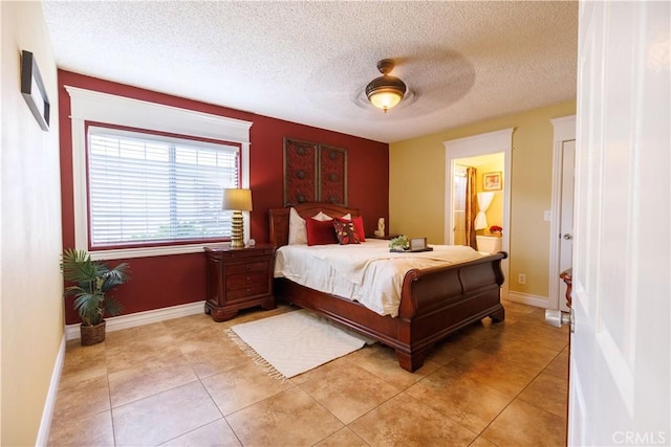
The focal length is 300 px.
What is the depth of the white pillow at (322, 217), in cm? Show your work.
Opposite edges: (311, 217), (333, 219)
Physical span ≈ 30.6 cm
Span in pixels = √((333 - 311)² + (219 - 217)²) = 22 px
Depth = focal length × physical span / span in pixels = 300 × 30.6 / 22 = 417.3 cm
